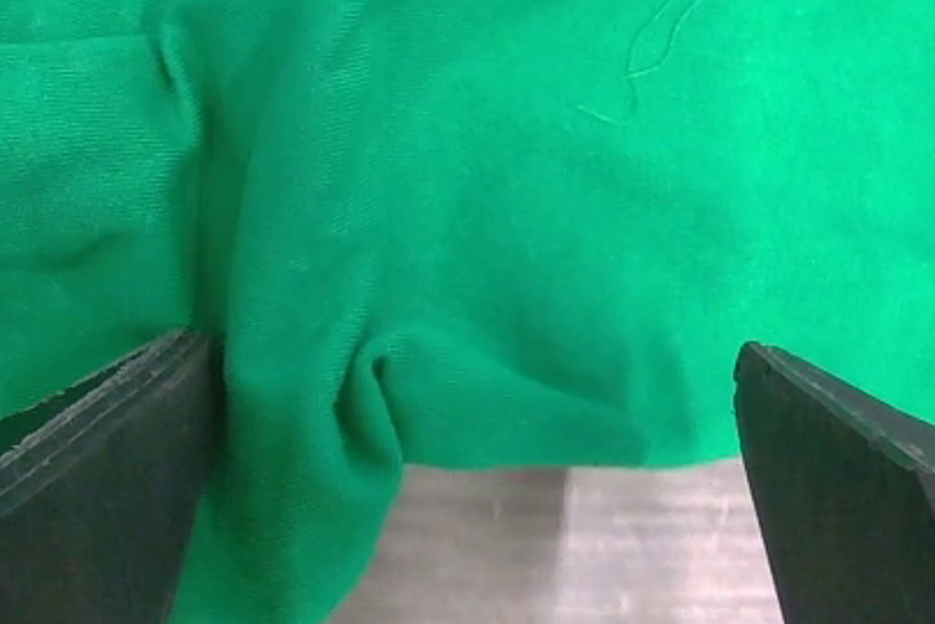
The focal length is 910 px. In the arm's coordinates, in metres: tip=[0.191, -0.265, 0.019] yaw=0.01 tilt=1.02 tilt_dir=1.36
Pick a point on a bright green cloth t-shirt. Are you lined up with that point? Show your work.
Bright green cloth t-shirt: at (481, 61)
Where the gripper would land, going straight down: (459, 375)
Gap right in the picture ≈ 0.005 m
Gap up in the picture ≈ 0.056 m
Picture right, in the arm's axes = (cos(yaw), sin(yaw)) = (cos(0.01), sin(0.01)) = (1.000, 0.010)
Picture up, in the arm's axes = (-sin(yaw), cos(yaw)) = (-0.010, 1.000)
Move = gap right · picture right + gap up · picture up = 0.005 · (1.000, 0.010) + 0.056 · (-0.010, 1.000) = (0.004, 0.056) m
Goal = tip + move = (0.191, -0.265) + (0.004, 0.056) = (0.195, -0.209) m
Length of the move = √(0.004² + 0.056²) = 0.056 m
Lined up (within 0.02 m)? 0.056 ≥ 0.02, so no
